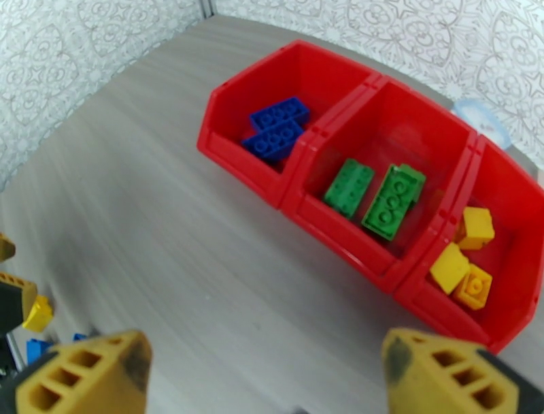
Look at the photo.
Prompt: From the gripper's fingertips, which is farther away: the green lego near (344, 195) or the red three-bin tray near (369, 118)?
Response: the red three-bin tray

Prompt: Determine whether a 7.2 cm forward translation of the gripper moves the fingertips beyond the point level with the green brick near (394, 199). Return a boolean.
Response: false

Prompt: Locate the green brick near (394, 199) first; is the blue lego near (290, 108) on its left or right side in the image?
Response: left

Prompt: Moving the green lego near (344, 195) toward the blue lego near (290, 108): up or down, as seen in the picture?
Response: up

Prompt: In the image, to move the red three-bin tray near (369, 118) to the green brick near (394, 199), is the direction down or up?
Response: down

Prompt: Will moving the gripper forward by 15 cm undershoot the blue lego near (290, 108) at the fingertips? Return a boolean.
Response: true

